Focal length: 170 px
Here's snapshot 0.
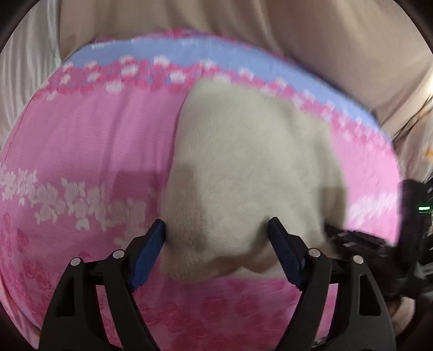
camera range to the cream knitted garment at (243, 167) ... 14.6 centimetres.
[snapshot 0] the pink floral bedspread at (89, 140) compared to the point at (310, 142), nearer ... The pink floral bedspread at (89, 140).
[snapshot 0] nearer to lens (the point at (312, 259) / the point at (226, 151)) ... The point at (312, 259).
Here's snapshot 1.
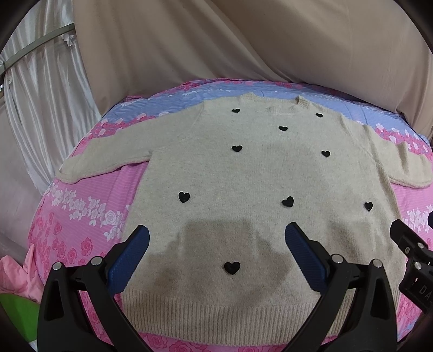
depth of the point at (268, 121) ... 34.9 centimetres.
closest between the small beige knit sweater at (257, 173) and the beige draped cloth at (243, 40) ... The small beige knit sweater.
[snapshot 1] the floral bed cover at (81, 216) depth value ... 26.6 centimetres.
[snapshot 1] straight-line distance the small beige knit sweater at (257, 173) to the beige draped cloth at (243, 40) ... 42.4 centimetres.
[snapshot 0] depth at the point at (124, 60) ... 24.2 centimetres.
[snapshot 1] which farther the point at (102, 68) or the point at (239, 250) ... The point at (102, 68).
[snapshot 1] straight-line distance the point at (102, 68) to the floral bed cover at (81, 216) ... 50.4 centimetres.
